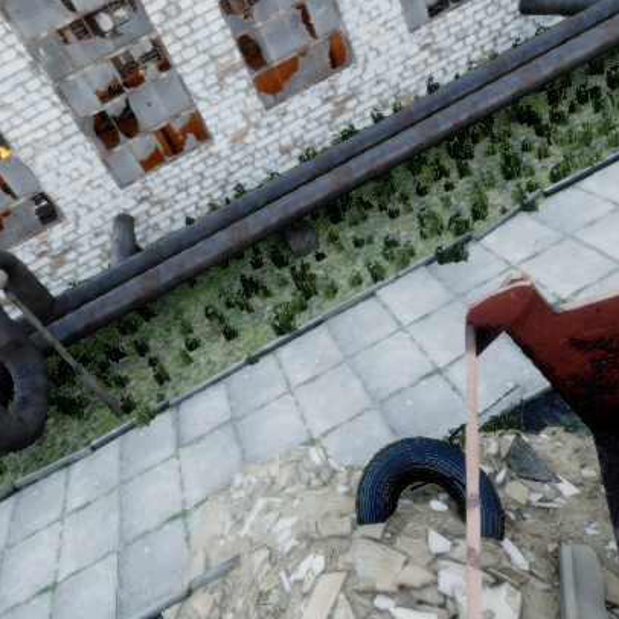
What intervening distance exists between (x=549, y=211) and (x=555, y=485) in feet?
15.9

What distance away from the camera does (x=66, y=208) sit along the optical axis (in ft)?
40.3

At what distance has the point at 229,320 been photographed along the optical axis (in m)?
9.70

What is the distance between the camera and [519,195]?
8.91 metres

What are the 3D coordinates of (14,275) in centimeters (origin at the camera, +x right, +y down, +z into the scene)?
(-604, -71, 948)

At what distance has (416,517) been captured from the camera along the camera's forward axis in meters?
5.29

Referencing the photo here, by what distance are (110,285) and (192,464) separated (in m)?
4.74

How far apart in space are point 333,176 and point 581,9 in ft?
26.5

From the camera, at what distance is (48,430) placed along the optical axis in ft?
30.7

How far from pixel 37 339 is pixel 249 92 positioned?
7.93m

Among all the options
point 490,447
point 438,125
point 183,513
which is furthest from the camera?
point 438,125

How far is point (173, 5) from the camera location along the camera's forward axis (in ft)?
34.5

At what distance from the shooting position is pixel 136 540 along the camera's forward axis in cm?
698

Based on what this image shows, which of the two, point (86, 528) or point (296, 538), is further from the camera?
point (86, 528)

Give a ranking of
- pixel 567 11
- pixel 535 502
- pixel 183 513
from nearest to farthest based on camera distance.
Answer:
pixel 535 502, pixel 183 513, pixel 567 11

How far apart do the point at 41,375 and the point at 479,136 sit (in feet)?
34.0

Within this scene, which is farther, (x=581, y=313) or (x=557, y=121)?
(x=557, y=121)

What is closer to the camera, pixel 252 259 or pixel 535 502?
pixel 535 502

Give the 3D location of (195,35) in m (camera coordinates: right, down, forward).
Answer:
(-2.81, -6.77, 11.05)

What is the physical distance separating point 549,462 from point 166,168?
10.9 meters

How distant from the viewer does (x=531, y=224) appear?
8509mm

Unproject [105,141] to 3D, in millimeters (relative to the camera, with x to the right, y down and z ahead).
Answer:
(-6636, -5482, 14751)

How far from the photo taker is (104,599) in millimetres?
6498
